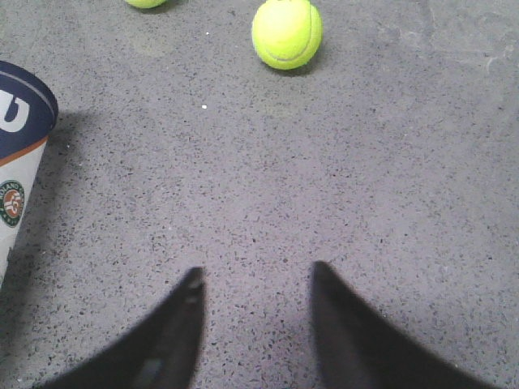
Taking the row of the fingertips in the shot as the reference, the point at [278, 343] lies below it.
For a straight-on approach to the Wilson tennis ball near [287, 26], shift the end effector 22 mm to the right and 78 mm up.
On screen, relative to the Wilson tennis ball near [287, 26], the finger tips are lower.
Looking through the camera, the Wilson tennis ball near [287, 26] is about 358 mm away.
